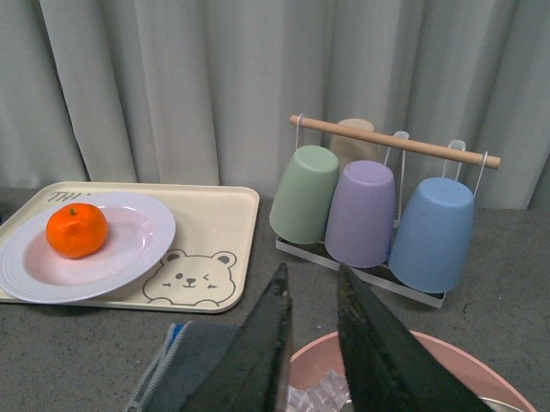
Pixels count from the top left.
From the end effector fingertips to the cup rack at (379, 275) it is 41.1 cm.
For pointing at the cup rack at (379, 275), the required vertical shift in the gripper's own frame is down.
